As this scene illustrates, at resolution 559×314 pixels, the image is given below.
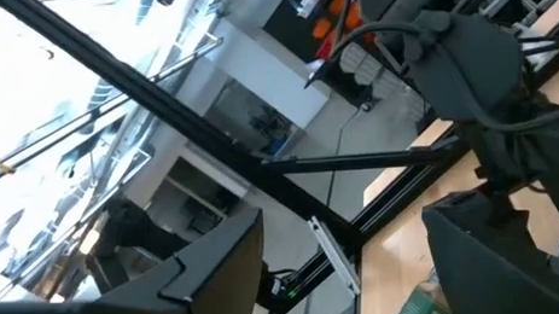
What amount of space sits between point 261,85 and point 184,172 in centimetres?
149.5

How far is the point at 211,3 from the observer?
4864mm

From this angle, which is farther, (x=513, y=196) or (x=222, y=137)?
(x=222, y=137)

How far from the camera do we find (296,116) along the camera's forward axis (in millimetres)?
5047

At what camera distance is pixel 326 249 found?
0.67 m

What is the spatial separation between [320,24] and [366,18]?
2.38 m

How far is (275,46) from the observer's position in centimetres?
490.3

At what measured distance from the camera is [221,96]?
5042mm

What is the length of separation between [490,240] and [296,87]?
498.8 centimetres

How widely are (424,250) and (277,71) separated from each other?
181.45 inches

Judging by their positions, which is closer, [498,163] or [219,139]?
[498,163]

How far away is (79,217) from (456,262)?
5.50 m

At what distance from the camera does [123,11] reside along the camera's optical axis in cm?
395.3

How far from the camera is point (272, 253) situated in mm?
4177

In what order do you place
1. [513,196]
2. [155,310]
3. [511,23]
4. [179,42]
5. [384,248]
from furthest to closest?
[179,42], [511,23], [384,248], [513,196], [155,310]

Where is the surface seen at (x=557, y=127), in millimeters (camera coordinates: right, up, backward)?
(191, 20, -252)

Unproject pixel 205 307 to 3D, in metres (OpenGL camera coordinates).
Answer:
(-0.012, -0.025, -0.065)

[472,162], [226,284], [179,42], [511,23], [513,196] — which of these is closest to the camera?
[226,284]

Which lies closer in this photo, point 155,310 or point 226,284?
point 155,310

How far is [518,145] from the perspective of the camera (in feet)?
0.91

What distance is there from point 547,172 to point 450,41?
129mm

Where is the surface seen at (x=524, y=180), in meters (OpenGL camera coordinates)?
(0.186, -0.018, -0.281)

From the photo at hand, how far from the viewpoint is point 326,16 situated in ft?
8.25
